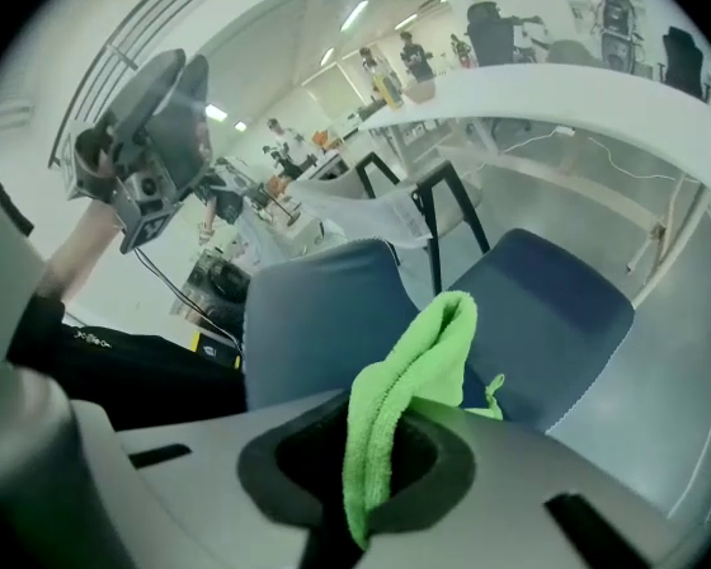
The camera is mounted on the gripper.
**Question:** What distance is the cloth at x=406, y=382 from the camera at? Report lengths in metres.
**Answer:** That's 0.080m.

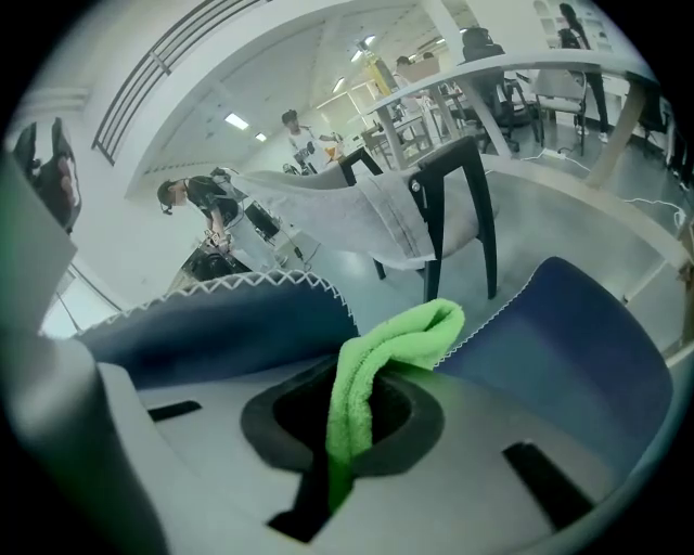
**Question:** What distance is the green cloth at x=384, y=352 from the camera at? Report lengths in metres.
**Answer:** That's 0.082m.

